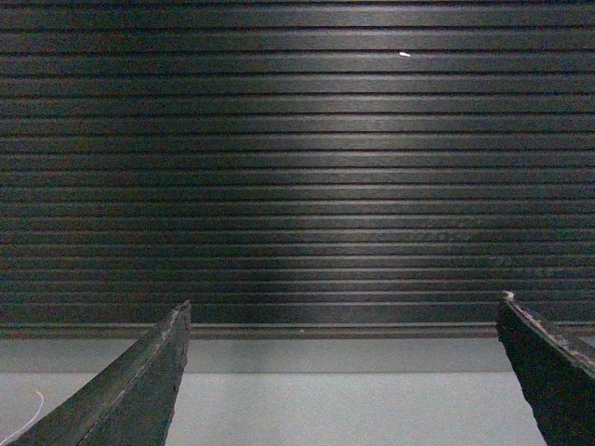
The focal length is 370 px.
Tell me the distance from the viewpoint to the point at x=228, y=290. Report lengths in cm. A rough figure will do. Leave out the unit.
56
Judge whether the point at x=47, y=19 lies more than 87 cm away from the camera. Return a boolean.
false
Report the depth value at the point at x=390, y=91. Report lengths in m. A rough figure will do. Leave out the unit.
0.42
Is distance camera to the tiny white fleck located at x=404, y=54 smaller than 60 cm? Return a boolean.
true
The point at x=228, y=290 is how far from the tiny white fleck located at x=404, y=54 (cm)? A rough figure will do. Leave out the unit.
39
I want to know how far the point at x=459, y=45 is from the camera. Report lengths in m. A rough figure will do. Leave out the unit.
0.40
